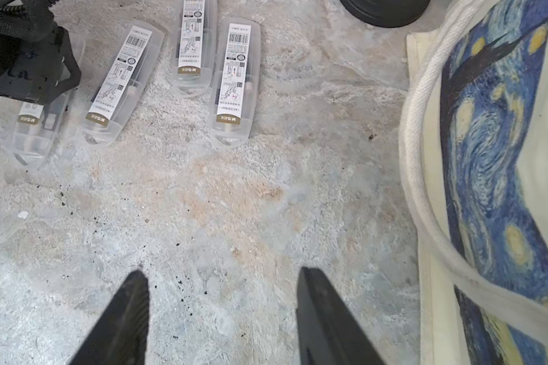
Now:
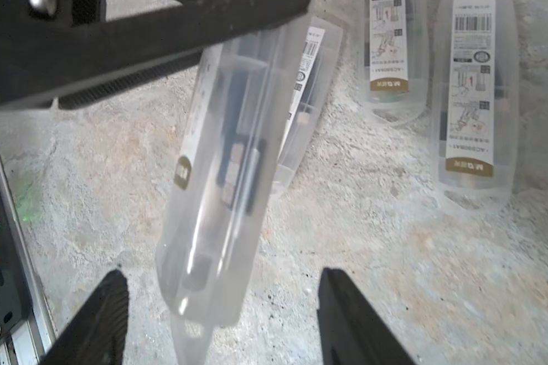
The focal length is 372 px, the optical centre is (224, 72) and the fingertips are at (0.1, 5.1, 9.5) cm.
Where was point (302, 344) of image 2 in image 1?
[117, 246]
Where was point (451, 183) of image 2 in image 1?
[218, 129]
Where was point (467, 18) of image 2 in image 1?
[236, 35]
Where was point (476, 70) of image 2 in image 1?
[237, 65]
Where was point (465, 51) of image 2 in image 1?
[233, 53]
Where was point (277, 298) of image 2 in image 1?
[100, 218]
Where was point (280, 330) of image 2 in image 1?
[101, 240]
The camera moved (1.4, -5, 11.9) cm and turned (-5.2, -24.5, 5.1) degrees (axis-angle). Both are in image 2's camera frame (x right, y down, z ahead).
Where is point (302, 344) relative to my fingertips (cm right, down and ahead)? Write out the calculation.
Match in image 1: (117, 246)
Lens distortion: small
Corrected for the turn = (117, 246) rotated by (5.2, 24.5, -5.1) degrees = (294, 204)
Parallax in y = 204 − 344 = -140 px
Pixels from centre = 204 − 72 = 132 px
Depth = (focal length × move down − pixels from centre × move ahead) / parallax = (372 × (-5) − 132 × 11.9) / (-140) = (-1860 − 1570.8) / (-140) = -3430.8 / (-140) = 24.5 cm
Right of the camera ≈ 5.2 cm
Down from the camera ≈ 16.7 cm
From the fingertips = (right, down, depth) − fingertips = (5.2, 16.7, 24.5) − (0.1, 5.1, 9.5) = (5.1, 11.6, 15.0) cm
Between the fingers? no
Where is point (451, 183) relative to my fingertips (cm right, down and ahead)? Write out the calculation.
Match in image 1: (218, 129)
Lens distortion: small
Corrected for the turn = (218, 129) rotated by (5.2, 24.5, -5.1) degrees = (390, 91)
Parallax in y = 91 − 183 = -92 px
Pixels from centre = 91 − 72 = 19 px
Depth = (focal length × move down − pixels from centre × move ahead) / parallax = (372 × (-5) − 19 × 11.9) / (-92) = (-1860 − 226.1) / (-92) = -2086.1 / (-92) = 22.7 cm
Right of the camera ≈ 13.9 cm
Down from the camera ≈ 6.3 cm
From the fingertips = (right, down, depth) − fingertips = (13.9, 6.3, 22.7) − (0.1, 5.1, 9.5) = (13.8, 1.2, 13.2) cm
Between the fingers? no
